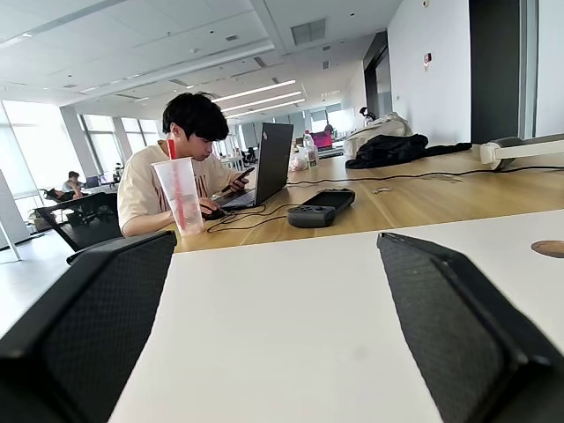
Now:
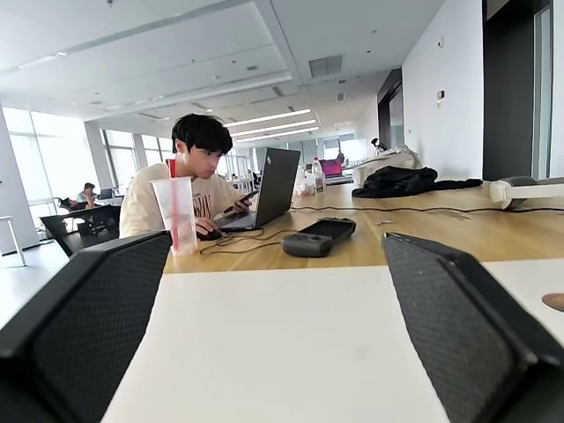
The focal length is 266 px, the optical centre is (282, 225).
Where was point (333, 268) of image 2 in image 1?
[339, 235]
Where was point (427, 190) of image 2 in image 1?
[419, 157]
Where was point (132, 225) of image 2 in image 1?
[130, 209]
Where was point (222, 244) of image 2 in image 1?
[227, 222]
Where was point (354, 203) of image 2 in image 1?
[348, 174]
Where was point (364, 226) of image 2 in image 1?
[362, 195]
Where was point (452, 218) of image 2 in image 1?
[445, 182]
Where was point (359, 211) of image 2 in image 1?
[354, 182]
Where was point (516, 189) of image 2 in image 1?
[505, 149]
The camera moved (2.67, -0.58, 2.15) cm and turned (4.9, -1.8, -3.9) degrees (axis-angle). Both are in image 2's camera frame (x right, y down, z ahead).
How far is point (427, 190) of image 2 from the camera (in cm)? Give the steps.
Same point in image 1: (419, 157)
Lens distortion: small
Corrected for the turn = (419, 157) rotated by (-4.9, 1.8, 3.9) degrees = (431, 190)
Shift in x = 431 - 427 = 4 px, too small to triangulate
Estimated depth ≈ 105.9 cm
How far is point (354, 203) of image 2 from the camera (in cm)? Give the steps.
Same point in image 1: (348, 174)
Lens distortion: small
Corrected for the turn = (348, 174) rotated by (-4.9, 1.8, 3.9) degrees = (359, 202)
Shift in x = 359 - 354 = 5 px, too small to triangulate
Estimated depth ≈ 101.2 cm
